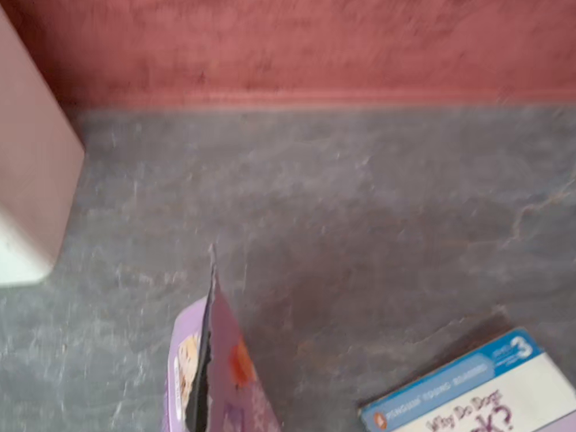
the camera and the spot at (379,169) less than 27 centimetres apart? no
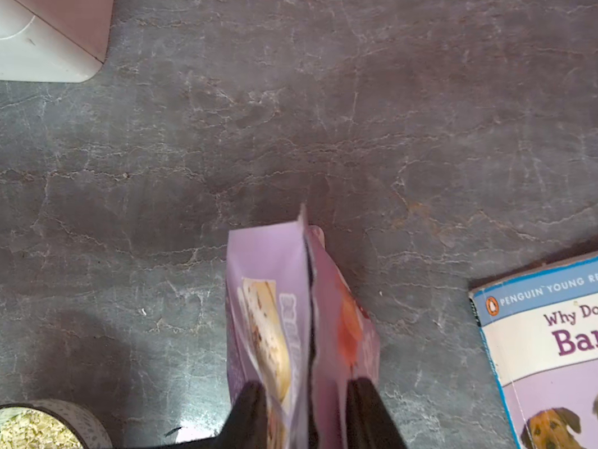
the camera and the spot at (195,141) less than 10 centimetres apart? no
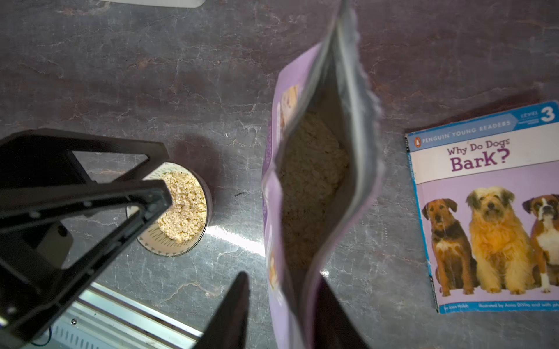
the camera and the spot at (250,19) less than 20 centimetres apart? no
